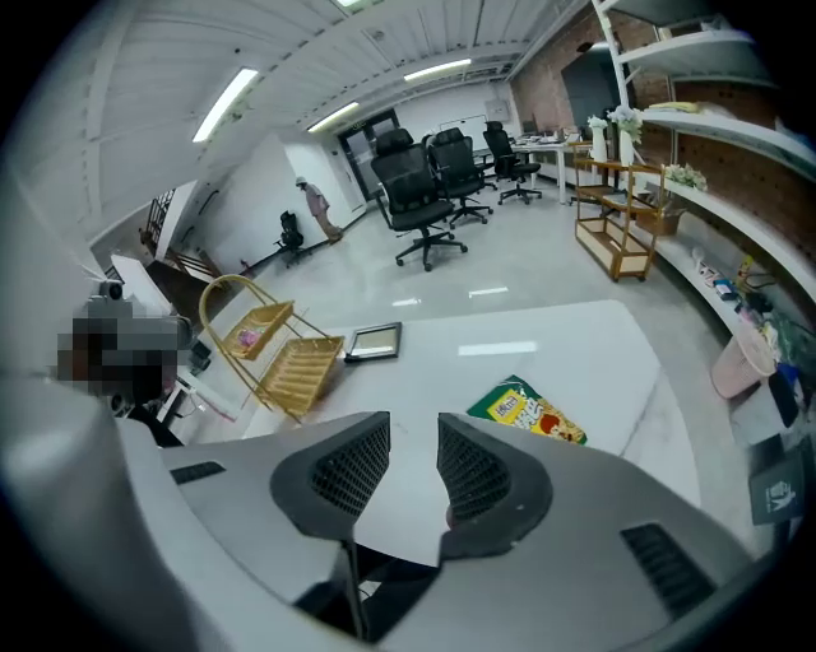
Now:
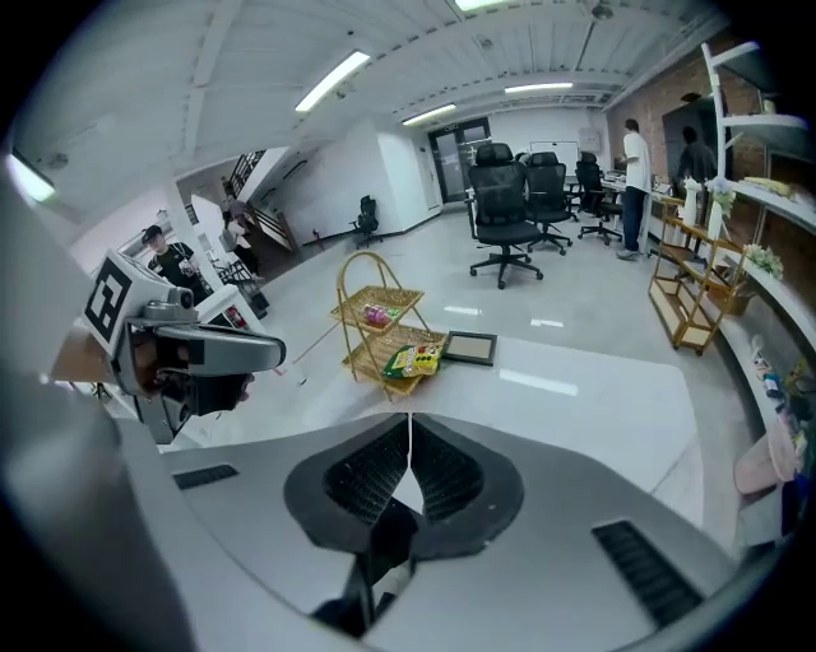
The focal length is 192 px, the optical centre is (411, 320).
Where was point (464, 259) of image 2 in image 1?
[390, 251]
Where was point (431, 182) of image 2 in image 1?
[350, 184]
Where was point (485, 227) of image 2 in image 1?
[400, 215]
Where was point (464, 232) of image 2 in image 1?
[384, 225]
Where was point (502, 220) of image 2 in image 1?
[417, 205]
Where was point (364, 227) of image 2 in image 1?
[289, 244]
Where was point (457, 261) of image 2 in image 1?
[383, 255]
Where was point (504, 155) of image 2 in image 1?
[404, 140]
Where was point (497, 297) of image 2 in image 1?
[426, 280]
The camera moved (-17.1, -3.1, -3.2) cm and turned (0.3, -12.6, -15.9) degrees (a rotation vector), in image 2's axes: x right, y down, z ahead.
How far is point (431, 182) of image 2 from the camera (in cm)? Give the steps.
In image 1: (350, 184)
Lens distortion: too large to triangulate
Estimated depth ≈ 504.7 cm
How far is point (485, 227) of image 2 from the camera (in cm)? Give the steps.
In image 1: (400, 215)
Lens distortion: too large to triangulate
Estimated depth ≈ 163.4 cm
